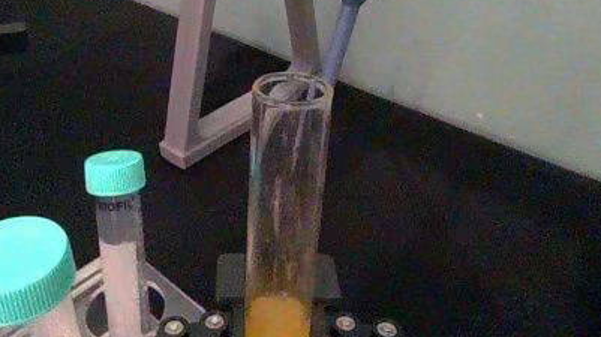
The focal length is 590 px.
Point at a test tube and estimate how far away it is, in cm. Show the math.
Position in the image: (287, 324)
Endpoints: (247, 230), (317, 233)
Size in pixels = √((317 − 247)² + (233 − 230)²) = 70 px
Physical size ≈ 1.6 cm
Distance from the camera = focal length × physical size ÷ size in pixels = 590 × 1.6 ÷ 70 = 13.5 cm
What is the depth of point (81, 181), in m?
0.40
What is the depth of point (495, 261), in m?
0.33
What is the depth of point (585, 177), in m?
0.39
